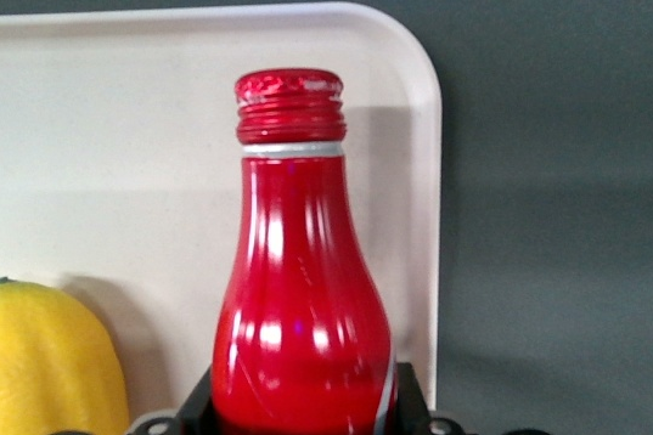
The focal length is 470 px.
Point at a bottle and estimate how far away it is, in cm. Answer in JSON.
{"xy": [303, 388], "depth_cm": 10.9}
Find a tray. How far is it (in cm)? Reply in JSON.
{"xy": [90, 150], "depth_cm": 17.7}
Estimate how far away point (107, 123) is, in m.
0.176
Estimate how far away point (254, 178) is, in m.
0.114
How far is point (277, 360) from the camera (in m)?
0.109
